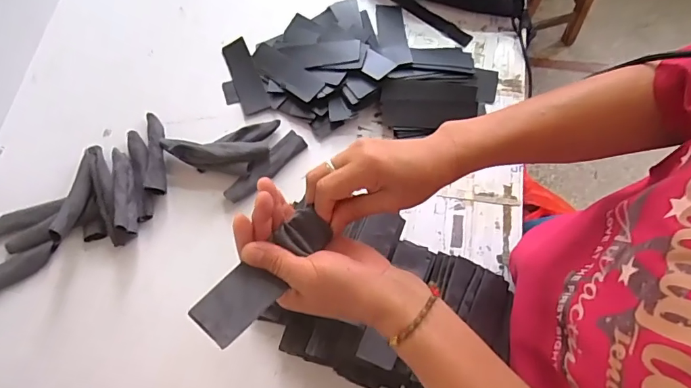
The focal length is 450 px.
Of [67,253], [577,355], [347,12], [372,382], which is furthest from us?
[347,12]

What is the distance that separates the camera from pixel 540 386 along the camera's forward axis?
382 millimetres

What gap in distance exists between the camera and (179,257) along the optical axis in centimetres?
67.7

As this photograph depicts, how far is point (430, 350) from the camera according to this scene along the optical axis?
0.351 metres

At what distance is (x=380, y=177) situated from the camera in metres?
0.366

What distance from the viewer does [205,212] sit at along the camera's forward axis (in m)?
0.707

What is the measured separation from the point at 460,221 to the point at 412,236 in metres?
0.081

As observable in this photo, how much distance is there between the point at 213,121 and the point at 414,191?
1.603 feet

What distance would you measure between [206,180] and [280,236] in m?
0.384

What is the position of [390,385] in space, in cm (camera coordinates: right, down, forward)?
(5.5, 23.6, 55.8)

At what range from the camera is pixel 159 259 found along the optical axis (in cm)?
67.3

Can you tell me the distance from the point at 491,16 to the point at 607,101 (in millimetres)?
491

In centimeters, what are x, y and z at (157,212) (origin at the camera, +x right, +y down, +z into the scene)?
(-29.0, 2.9, 70.0)

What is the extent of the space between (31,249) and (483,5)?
0.856 metres

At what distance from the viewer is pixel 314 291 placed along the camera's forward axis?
1.189 feet

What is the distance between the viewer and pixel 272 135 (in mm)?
742

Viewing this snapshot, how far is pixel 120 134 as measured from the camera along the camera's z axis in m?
0.776

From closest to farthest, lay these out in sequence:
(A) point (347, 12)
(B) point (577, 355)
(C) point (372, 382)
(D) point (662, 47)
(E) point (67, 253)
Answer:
1. (B) point (577, 355)
2. (C) point (372, 382)
3. (E) point (67, 253)
4. (A) point (347, 12)
5. (D) point (662, 47)

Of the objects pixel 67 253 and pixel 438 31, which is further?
pixel 438 31

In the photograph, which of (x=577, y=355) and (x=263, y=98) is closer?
(x=577, y=355)

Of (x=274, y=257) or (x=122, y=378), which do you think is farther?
(x=122, y=378)

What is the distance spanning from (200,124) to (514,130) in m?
0.554

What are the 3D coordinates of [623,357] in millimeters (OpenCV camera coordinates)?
(166, 97, 270)
